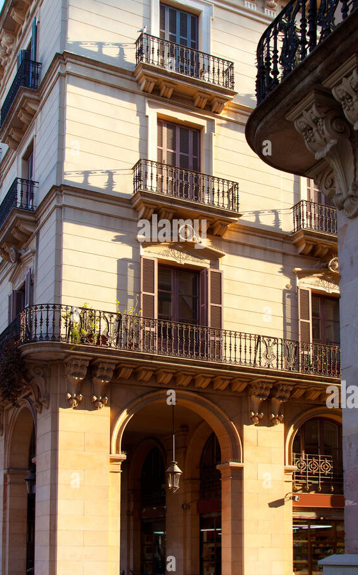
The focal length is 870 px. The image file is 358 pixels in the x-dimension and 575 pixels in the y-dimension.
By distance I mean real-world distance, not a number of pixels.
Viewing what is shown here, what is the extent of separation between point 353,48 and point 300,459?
59.6 ft

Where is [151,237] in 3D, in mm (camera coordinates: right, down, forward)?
(-761, -1365, 23699)

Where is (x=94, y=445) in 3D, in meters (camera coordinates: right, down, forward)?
(-2.08, 3.91, 21.59)

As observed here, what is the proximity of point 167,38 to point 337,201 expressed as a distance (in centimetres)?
1695

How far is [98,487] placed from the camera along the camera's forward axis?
21.5 metres

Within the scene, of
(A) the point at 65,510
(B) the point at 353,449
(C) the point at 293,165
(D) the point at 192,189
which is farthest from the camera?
(D) the point at 192,189

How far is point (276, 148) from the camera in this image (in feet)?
37.3

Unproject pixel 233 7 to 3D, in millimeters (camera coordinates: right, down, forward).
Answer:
(1723, -8923, 27401)

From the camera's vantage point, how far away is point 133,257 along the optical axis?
23383mm

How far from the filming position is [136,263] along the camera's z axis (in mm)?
23405

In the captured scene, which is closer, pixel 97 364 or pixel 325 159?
pixel 325 159

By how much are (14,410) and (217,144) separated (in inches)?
386

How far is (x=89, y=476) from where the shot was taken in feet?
70.0

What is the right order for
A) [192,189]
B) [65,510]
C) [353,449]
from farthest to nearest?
[192,189], [65,510], [353,449]

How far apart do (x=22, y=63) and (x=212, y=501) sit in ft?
46.4

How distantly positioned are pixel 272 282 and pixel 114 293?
5527mm

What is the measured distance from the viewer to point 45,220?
23.4m

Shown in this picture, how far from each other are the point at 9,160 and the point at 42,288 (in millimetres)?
7801

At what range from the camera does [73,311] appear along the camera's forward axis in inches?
853

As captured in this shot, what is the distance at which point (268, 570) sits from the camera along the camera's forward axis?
23413mm

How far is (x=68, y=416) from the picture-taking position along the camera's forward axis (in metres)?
21.3

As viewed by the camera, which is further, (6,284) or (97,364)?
(6,284)

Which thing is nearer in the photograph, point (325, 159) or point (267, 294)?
point (325, 159)
